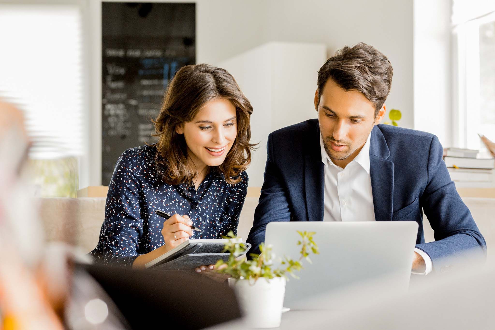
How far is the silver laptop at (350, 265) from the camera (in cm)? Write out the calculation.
Edge pixels: (264, 241), (416, 239)
Actual size ≈ 25.7 cm
Size in the image = √((416 - 264)² + (241 - 239)²) = 152 px
Focal length ≈ 1080 px
Depth = focal length × actual size / size in the image = 1080 × 25.7 / 152 = 182.6 cm
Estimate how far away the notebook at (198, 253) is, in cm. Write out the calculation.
Edge pixels: (146, 267), (251, 245)
Actual size ≈ 19.1 cm
Size in the image = √((251 - 146)² + (267 - 245)²) = 107 px
Depth = focal length × actual size / size in the image = 1080 × 19.1 / 107 = 192.8 cm
